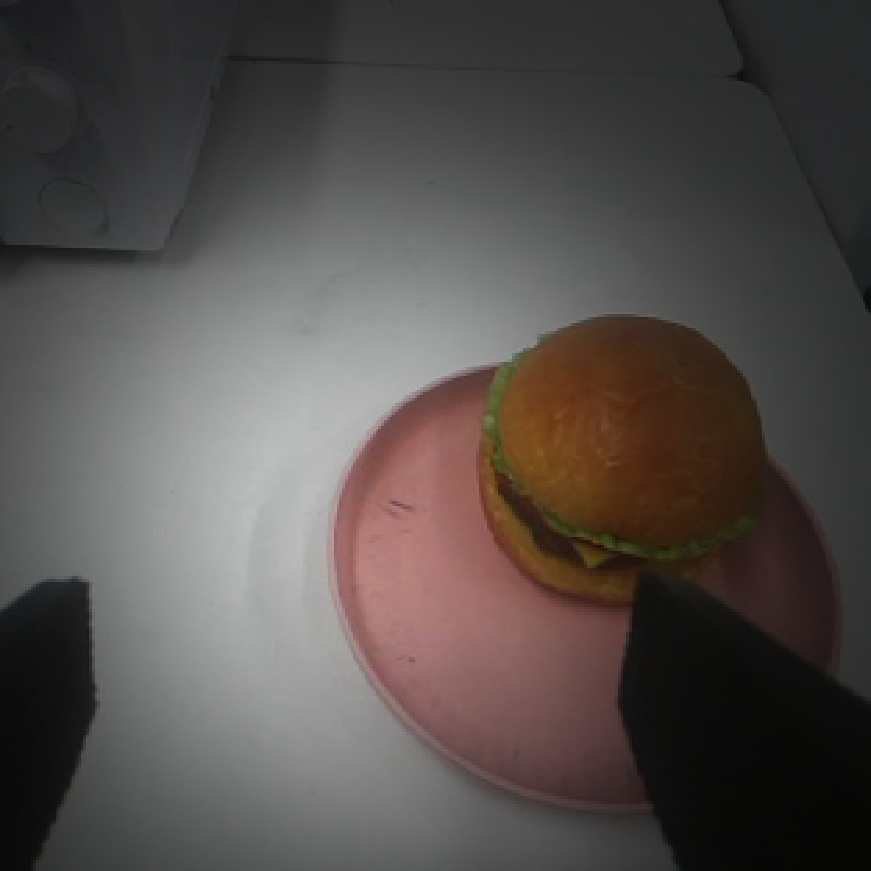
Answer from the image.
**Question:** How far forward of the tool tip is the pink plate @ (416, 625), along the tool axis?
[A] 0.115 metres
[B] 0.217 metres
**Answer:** B

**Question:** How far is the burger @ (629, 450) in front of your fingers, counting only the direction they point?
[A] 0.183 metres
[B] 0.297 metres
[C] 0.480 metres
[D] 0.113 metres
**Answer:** A

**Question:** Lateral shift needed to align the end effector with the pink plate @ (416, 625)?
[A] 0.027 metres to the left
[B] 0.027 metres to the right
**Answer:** B

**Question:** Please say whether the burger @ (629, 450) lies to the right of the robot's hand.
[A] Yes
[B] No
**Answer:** A

